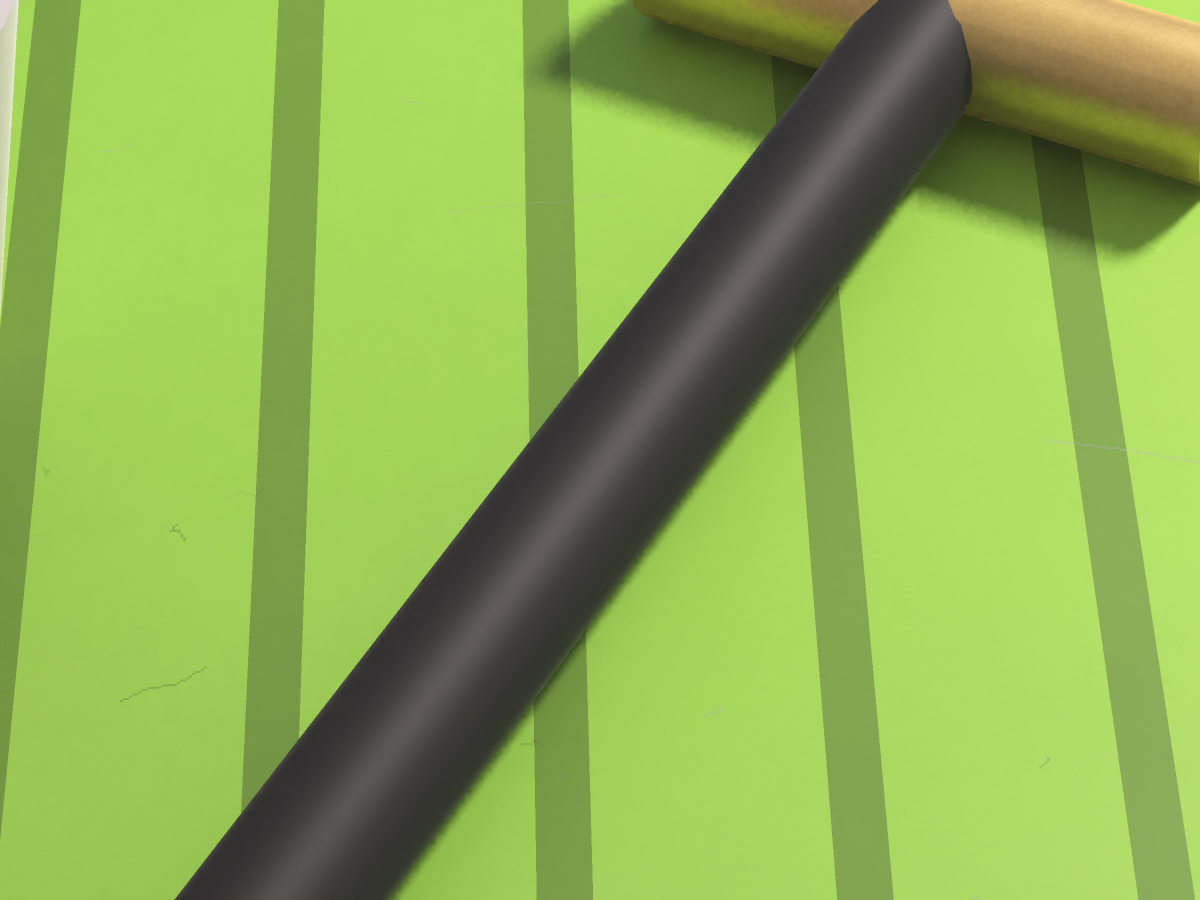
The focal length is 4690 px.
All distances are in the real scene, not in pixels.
<question>For the log: distance between the point at (1171, 406) and the point at (675, 23)?</question>
<answer>approximately 12.8 cm</answer>
<question>Find out if the point at (557, 535) is farther than 100 cm from the camera</question>
<answer>no</answer>
<question>Work out how far the point at (101, 499) is from the point at (839, 275).</question>
<answer>approximately 12.9 cm</answer>
<question>Camera distance of the point at (1033, 200)?</question>
<answer>approximately 82.0 cm</answer>
